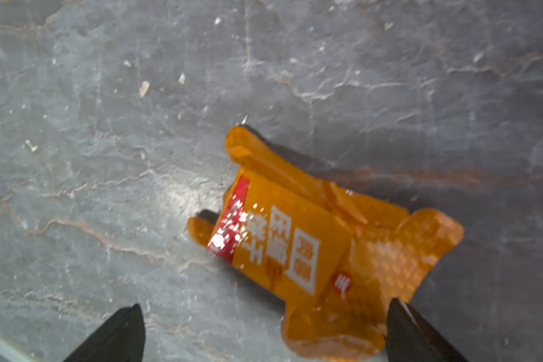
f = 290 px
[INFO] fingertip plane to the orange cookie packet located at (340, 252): 1 cm
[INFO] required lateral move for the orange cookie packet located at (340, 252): right
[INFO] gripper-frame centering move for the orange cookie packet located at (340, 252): 3 cm to the right, 2 cm up
